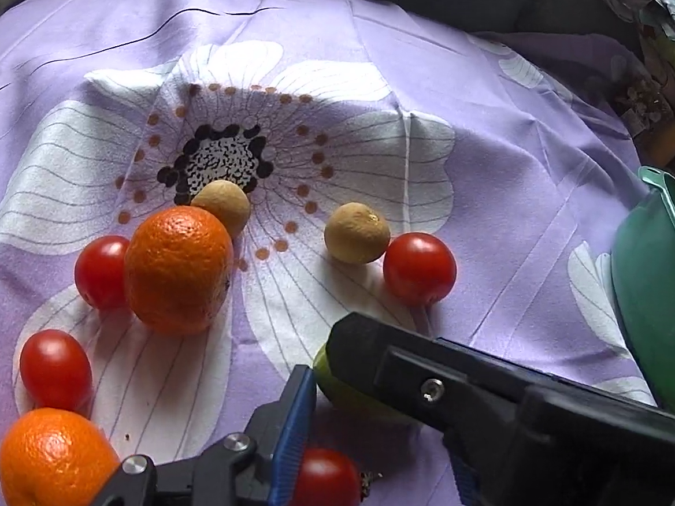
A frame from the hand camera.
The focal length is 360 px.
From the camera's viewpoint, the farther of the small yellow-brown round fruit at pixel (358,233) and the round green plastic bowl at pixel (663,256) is the round green plastic bowl.
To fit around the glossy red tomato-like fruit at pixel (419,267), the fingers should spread 3 centimetres.
